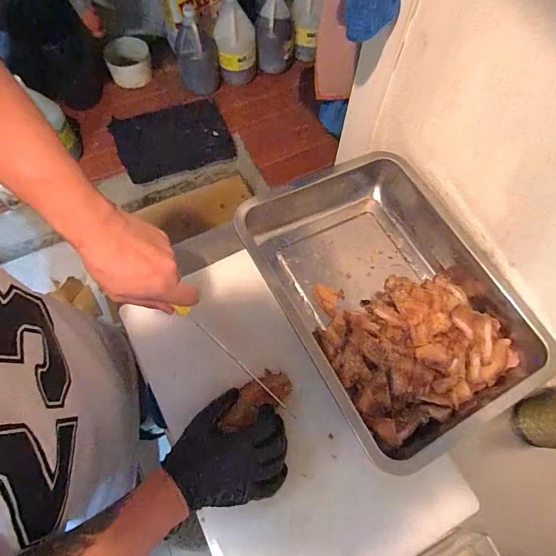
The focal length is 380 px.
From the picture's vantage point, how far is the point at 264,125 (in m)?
1.430

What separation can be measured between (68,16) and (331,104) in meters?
0.980

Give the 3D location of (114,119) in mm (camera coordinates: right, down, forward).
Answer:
(-602, -580, 1438)

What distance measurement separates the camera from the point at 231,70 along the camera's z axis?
1387 millimetres

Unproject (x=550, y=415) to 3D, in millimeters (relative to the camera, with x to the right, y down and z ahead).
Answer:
(314, 159, 428)

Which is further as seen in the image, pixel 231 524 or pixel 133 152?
pixel 133 152

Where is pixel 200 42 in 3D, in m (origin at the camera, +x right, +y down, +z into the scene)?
(-0.263, -0.790, 1.338)

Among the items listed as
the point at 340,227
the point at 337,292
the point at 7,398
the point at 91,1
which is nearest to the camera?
the point at 7,398

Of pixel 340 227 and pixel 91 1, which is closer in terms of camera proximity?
pixel 340 227

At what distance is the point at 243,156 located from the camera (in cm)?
130.2

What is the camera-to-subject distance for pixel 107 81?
1.507 metres

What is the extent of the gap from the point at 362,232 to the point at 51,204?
1.385ft

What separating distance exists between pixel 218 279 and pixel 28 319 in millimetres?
272

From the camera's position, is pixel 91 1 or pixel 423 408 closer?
pixel 423 408

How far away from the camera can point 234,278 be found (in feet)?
1.829

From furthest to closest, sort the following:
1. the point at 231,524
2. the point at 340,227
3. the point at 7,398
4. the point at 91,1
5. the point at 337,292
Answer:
the point at 91,1 → the point at 340,227 → the point at 337,292 → the point at 231,524 → the point at 7,398

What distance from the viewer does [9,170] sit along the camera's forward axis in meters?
0.328

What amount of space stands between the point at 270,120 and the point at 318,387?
1175 millimetres

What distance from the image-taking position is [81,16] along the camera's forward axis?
1395 millimetres

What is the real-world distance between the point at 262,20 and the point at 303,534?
4.874 ft

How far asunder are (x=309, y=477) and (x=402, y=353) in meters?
0.192

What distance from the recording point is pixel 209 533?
1.386 ft

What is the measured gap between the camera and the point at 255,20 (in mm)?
1341
